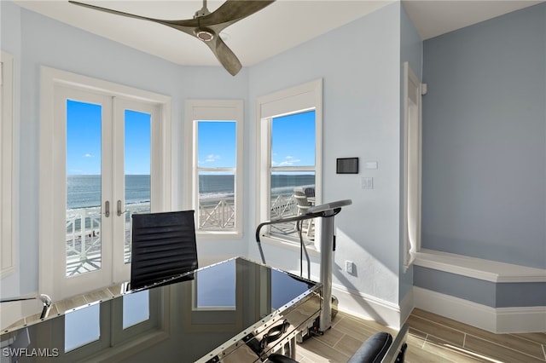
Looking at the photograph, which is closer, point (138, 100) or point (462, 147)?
point (462, 147)

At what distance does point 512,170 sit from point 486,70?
1068mm

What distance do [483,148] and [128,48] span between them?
4.28m

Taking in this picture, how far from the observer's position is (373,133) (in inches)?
99.2

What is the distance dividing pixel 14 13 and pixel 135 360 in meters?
3.30

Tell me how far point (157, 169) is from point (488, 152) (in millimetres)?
4008

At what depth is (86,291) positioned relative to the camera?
3.02 metres

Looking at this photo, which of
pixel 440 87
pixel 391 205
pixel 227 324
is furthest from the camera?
pixel 440 87

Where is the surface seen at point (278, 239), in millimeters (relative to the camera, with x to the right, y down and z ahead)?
(75, 781, 3484)

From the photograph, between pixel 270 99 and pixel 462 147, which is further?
pixel 270 99

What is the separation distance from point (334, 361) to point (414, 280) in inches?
53.9

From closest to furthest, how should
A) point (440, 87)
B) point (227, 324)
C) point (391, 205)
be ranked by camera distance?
point (227, 324)
point (391, 205)
point (440, 87)

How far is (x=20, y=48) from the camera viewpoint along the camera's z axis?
97.5 inches

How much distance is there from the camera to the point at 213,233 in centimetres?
379

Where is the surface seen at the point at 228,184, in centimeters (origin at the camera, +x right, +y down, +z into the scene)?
(-68, 5, 390)

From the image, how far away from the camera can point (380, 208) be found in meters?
2.46

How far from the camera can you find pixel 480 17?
260cm

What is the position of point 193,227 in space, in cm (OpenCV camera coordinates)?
(-67, 38, 215)

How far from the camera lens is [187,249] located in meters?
2.10

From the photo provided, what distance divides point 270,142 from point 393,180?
1832 mm

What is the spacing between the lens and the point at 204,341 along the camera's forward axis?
1.06 m

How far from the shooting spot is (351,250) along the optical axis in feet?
8.75

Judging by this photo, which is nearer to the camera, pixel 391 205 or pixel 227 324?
pixel 227 324
